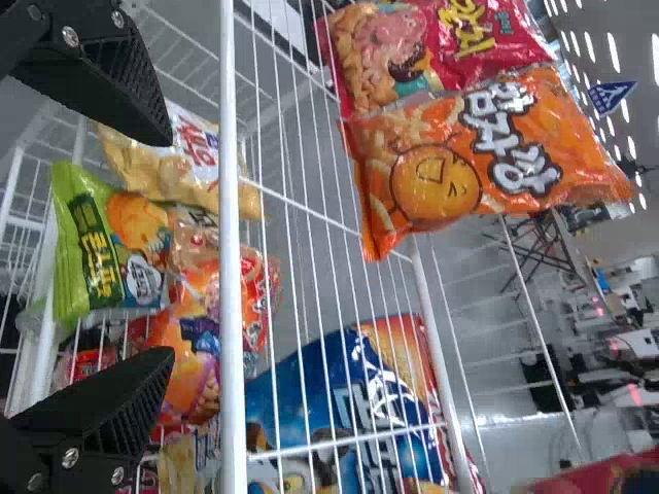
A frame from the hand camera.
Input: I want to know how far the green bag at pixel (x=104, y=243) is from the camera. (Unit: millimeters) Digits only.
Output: 410
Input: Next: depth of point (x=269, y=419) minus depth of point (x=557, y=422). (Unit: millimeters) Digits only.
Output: -3367
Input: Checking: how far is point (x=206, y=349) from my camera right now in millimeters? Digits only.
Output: 436
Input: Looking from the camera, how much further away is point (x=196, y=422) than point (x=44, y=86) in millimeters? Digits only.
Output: 332
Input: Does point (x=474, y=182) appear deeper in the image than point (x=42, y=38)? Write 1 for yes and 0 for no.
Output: 1
